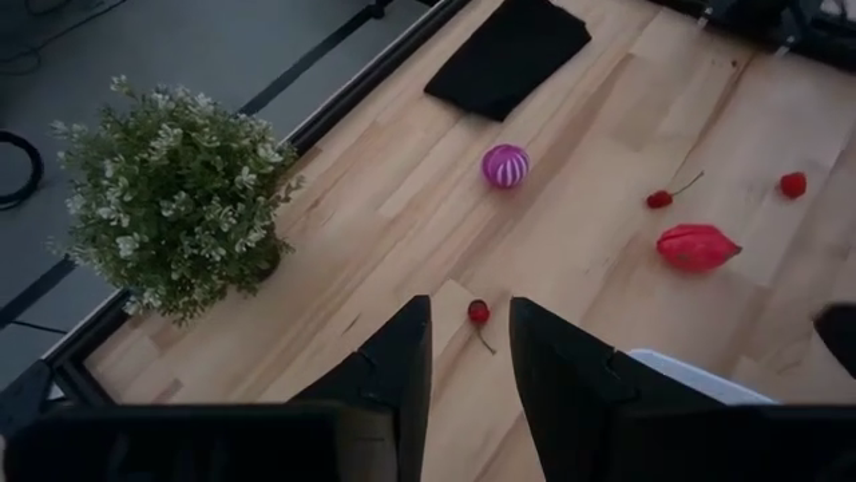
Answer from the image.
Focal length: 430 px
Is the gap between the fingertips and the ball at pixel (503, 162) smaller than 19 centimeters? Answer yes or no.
no
